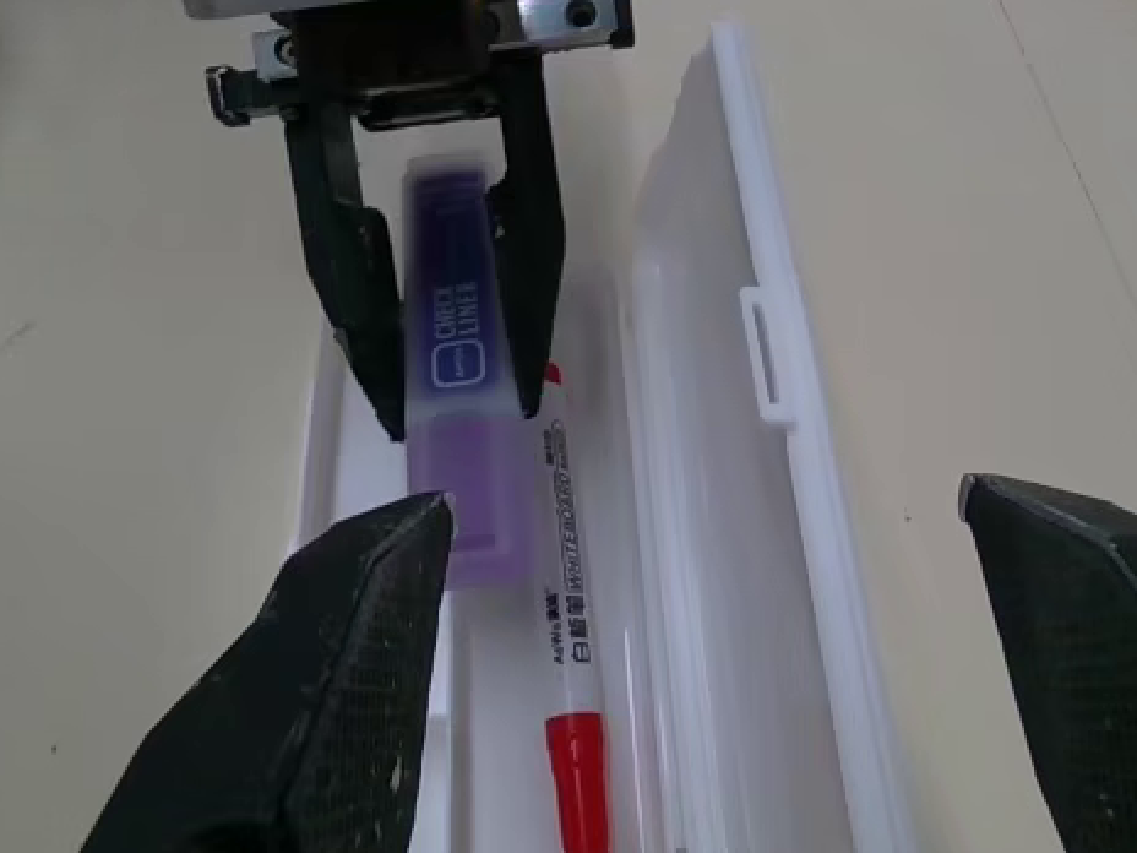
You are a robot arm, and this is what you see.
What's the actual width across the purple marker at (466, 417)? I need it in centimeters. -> A gripper closing on the purple marker at (466, 417) needs an opening of about 2.3 centimeters.
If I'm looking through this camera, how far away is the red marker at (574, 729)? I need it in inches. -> In camera coordinates, the red marker at (574, 729) has a depth of 8.7 inches.
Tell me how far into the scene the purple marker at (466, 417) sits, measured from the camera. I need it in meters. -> From the lens, the purple marker at (466, 417) is about 0.207 meters away.
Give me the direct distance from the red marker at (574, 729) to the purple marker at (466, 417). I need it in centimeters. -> The distance of the red marker at (574, 729) from the purple marker at (466, 417) is about 7.5 centimeters.
